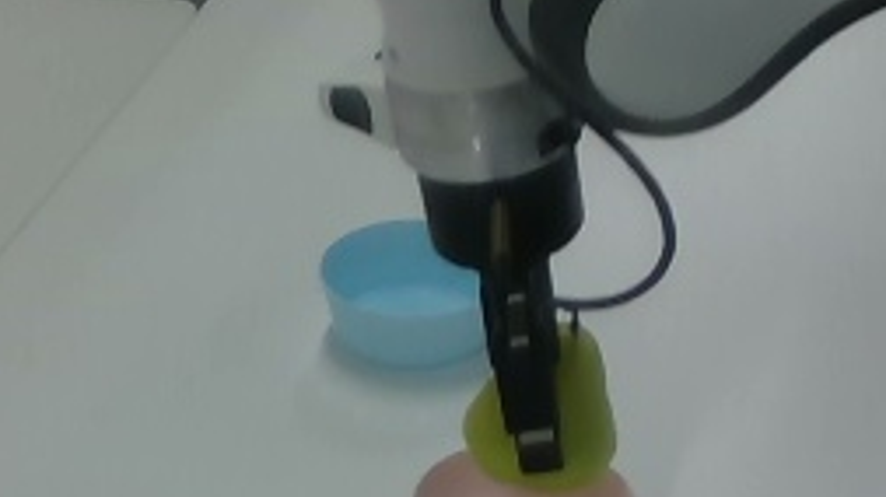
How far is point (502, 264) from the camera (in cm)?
99.7
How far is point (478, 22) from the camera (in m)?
0.916
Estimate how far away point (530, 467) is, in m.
1.061
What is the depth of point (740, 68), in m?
0.818
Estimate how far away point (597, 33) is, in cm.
81.6
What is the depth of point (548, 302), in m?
1.027
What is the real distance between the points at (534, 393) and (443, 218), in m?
0.093
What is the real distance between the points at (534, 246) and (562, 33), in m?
0.174
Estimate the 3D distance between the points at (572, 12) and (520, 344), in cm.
20.5
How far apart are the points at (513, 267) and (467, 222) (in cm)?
3.1
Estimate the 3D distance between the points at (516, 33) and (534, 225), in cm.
10.0
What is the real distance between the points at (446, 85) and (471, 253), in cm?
9.2
